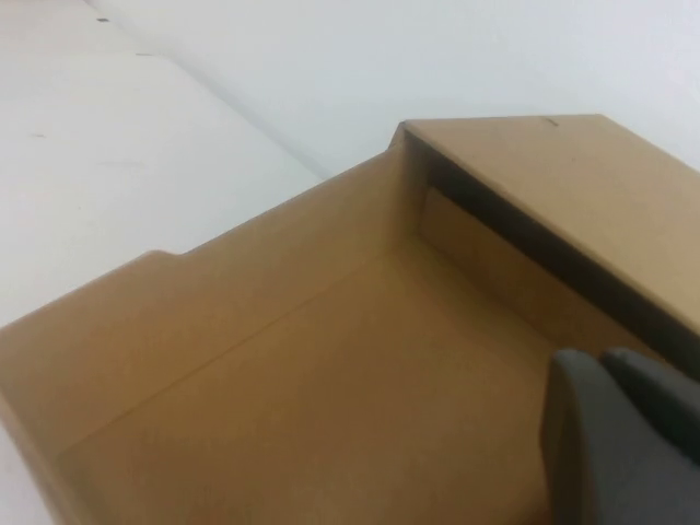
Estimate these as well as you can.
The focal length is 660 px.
Range to pixel column 613, row 63?
17.2in.
Estimate the distance from the camera to pixel column 630, row 469.
3.0in.
Which object lies further away from the lens, pixel column 579, row 386 or pixel column 572, row 57?
Pixel column 572, row 57.
Tell me which of pixel column 544, row 56 and pixel column 677, row 504 sits nearer to the lens.
Pixel column 677, row 504.
Compute the norm of the vector from pixel column 669, row 89 to pixel column 579, row 386.
15.2in.
